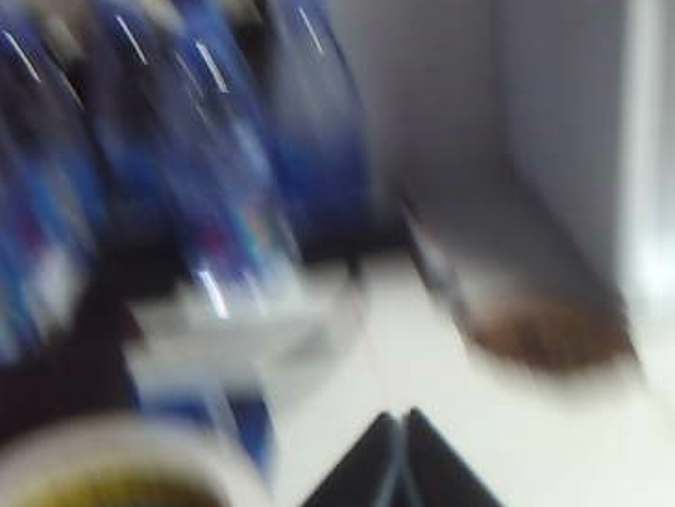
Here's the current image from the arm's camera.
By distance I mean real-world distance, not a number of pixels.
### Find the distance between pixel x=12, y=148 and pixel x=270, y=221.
Approx. 176mm.

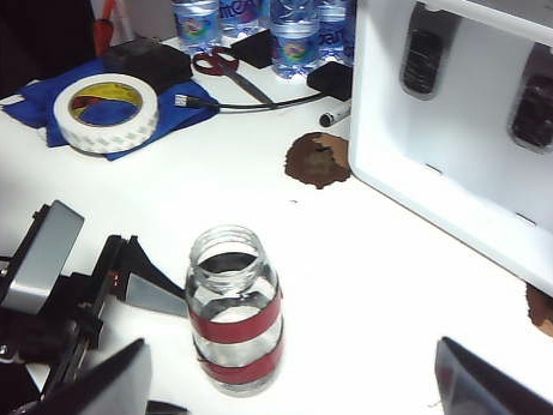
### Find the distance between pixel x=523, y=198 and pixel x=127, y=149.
Approx. 431mm.

